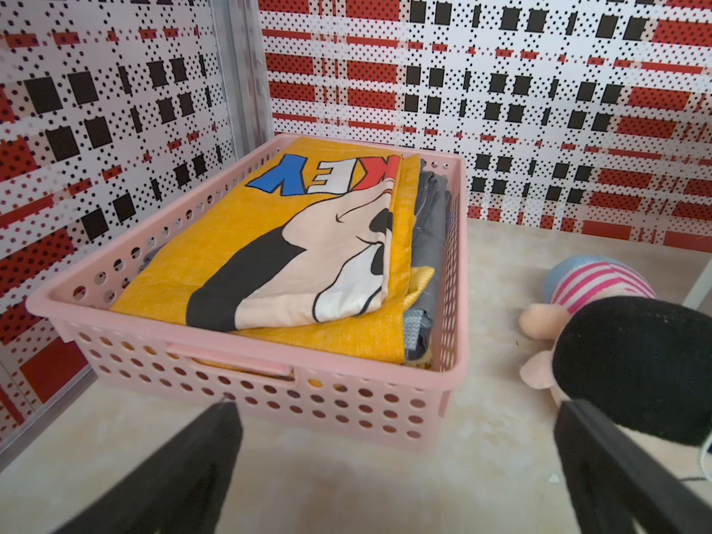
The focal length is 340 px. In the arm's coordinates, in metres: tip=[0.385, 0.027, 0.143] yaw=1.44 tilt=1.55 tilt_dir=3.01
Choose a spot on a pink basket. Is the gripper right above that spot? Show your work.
Pink basket: at (272, 388)
Spot straight below the gripper: below the image
Gap right in the image ≈ -0.070 m
Gap up in the image ≈ 0.084 m
Image right, in the arm's axes = (cos(yaw), sin(yaw)) = (cos(1.44), sin(1.44)) = (0.130, 0.991)
Image up, in the arm's axes = (-sin(yaw), cos(yaw)) = (-0.991, 0.130)
Move = gap right × image right + gap up × image up = -0.070 × (0.130, 0.991) + 0.084 × (-0.991, 0.130) = (-0.092, -0.058) m
Target = tip + move = (0.385, 0.027) + (-0.092, -0.058) = (0.293, -0.031) m
Distance to move = √((-0.092)² + (-0.058)²) = 0.109 m
Lined up (within 0.02 m)? 0.109 ≥ 0.02, so no
